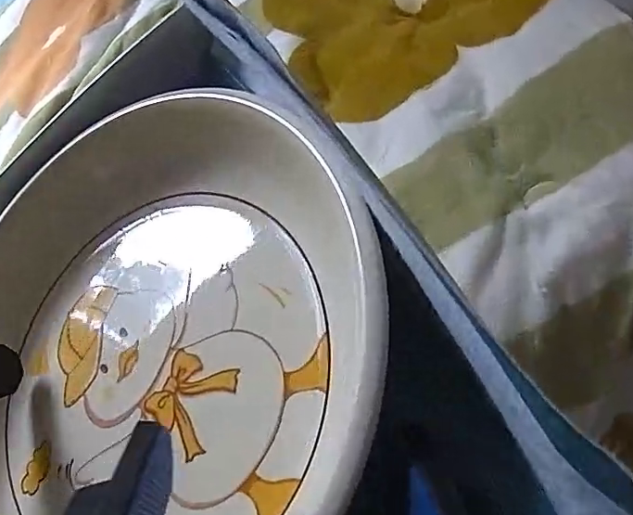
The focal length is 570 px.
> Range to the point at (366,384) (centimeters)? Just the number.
10.2
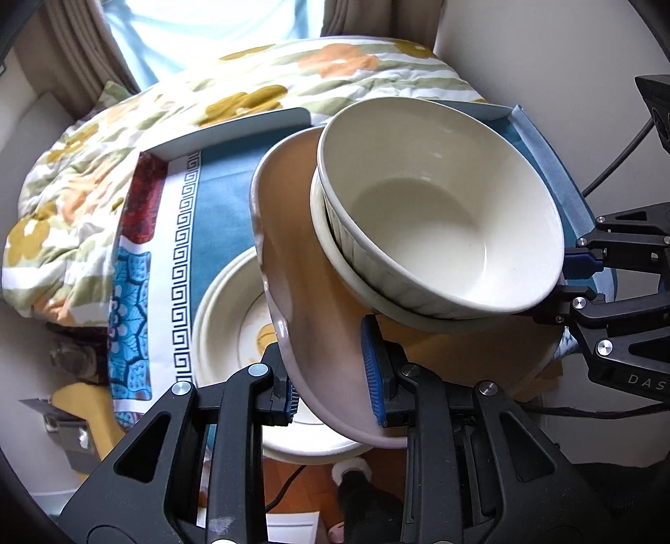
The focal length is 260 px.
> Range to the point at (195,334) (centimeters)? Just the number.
19.1
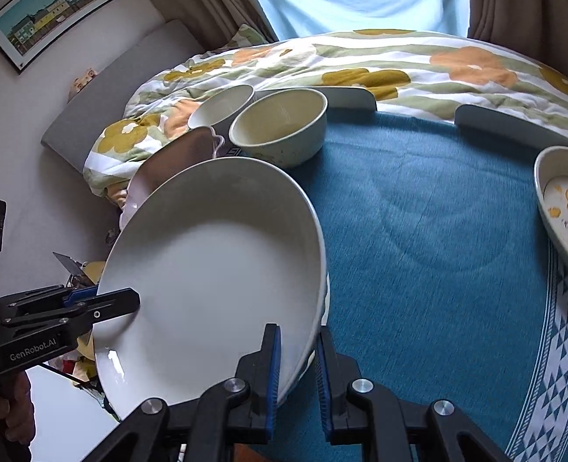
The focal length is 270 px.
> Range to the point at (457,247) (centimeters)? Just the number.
17.9
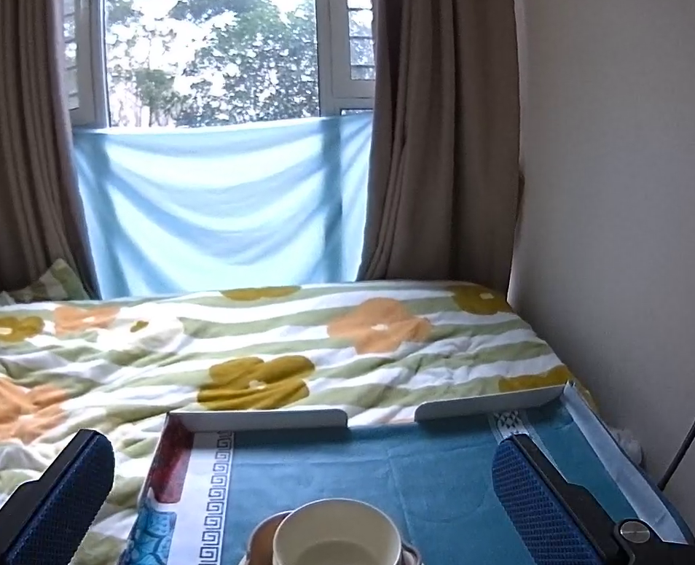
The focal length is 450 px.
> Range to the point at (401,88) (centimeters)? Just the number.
150.5
